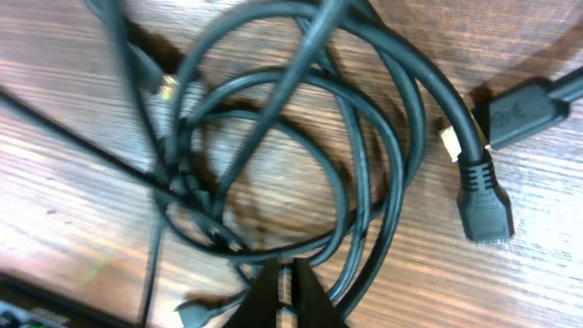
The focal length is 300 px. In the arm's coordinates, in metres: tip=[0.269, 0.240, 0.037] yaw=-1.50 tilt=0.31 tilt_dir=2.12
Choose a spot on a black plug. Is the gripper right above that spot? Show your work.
Black plug: pixel (483, 197)
Going straight down, the gripper lands at: (319, 184)
Gap right in the picture ≈ 0.057 m
Gap up in the picture ≈ 0.020 m, after correcting for the viewing angle (in raw pixels, the point is below the landing spot)
Picture right, in the arm's axes = (cos(yaw), sin(yaw)) = (cos(-1.50), sin(-1.50)) = (0.071, -0.997)
Picture up, in the arm's axes = (-sin(yaw), cos(yaw)) = (0.997, 0.071)
Move = gap right * picture right + gap up * picture up = 0.057 * (0.071, -0.997) + 0.020 * (0.997, 0.071) = (0.024, -0.055) m
Target = tip + move = (0.269, 0.240) + (0.024, -0.055) = (0.293, 0.185) m
Length of the move = sqrt(0.024^2 + (-0.055)^2) = 0.060 m
Lined up (within 0.02 m)? 0.060 >= 0.02, so no
